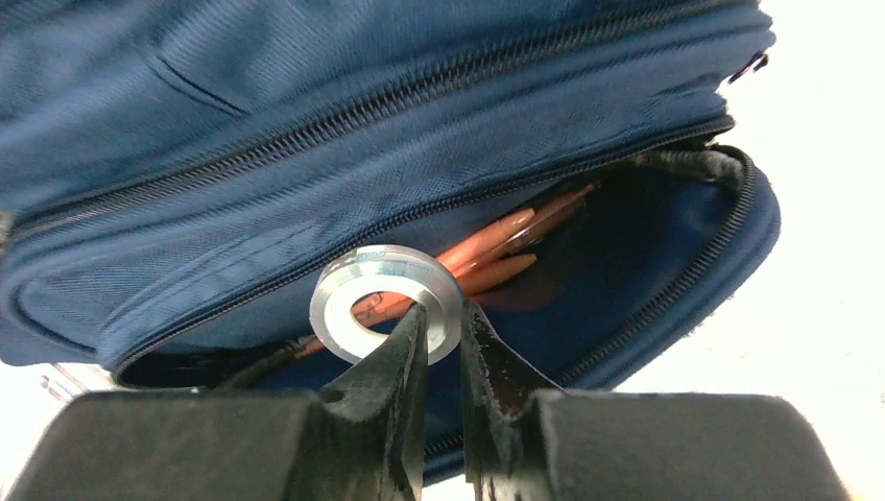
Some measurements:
### Should the TCP slide left or right to align with the bag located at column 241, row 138?
(1) right
(2) left
2

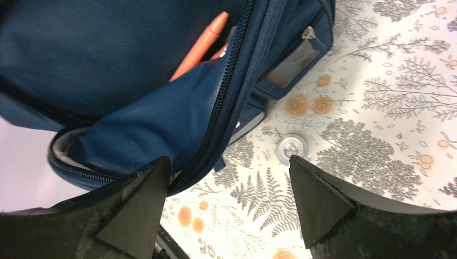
### Should the TCP slide left or right to align with the bag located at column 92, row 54?
(1) left
(2) right
1

